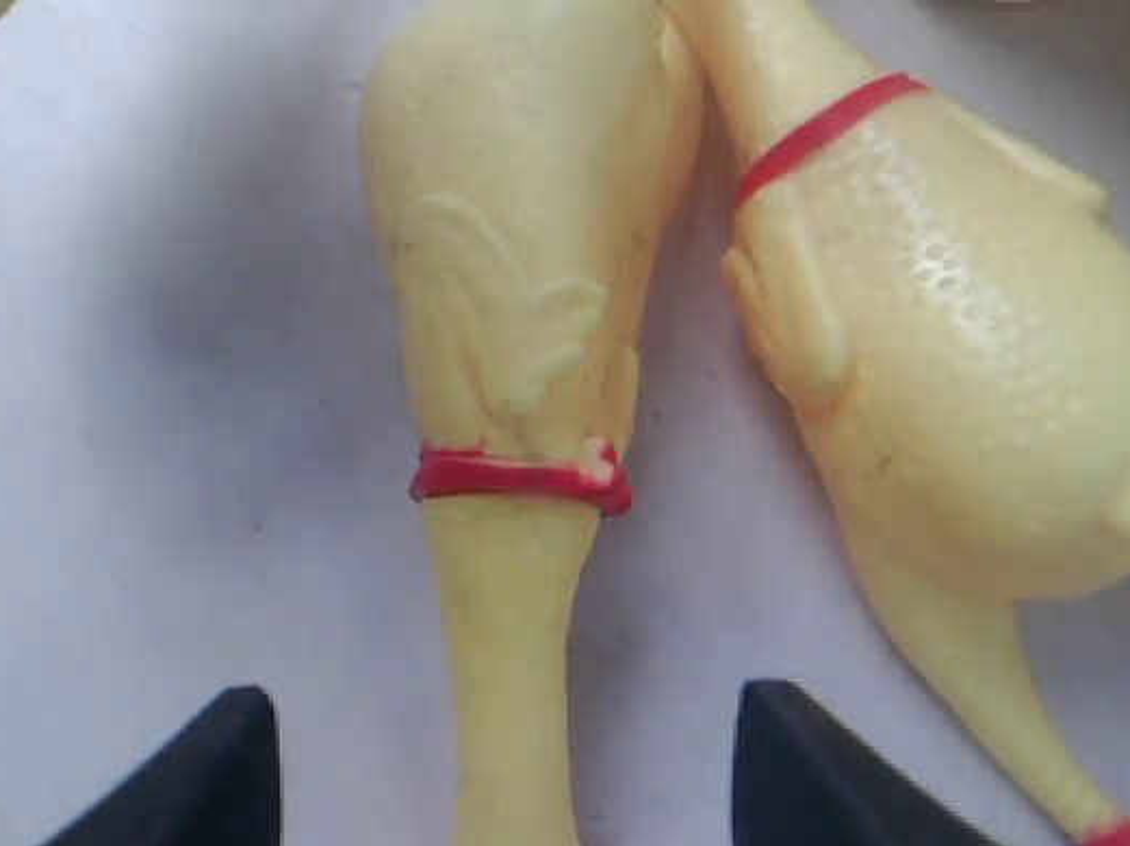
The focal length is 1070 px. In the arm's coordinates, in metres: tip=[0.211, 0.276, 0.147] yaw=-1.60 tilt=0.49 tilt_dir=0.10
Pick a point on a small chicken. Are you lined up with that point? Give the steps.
Small chicken: pixel (990, 369)
Spot straight below the gripper: (529, 689)
Error right in the picture ~ 0.093 m
Error up in the picture ~ 0.067 m
Picture right, in the arm's axes = (cos(yaw), sin(yaw)) = (cos(-1.60), sin(-1.60)) = (-0.029, -1.000)
Picture up, in the arm's axes = (-sin(yaw), cos(yaw)) = (1.000, -0.029)
Move = error right * picture right + error up * picture up = 0.093 * (-0.029, -1.000) + 0.067 * (1.000, -0.029) = (0.064, -0.095) m
Target = tip + move = (0.211, 0.276) + (0.064, -0.095) = (0.275, 0.181) m
Length of the move = sqrt(0.064**2 + (-0.095)**2) = 0.115 m
Lined up (within 0.02 m)? 0.115 >= 0.02, so no
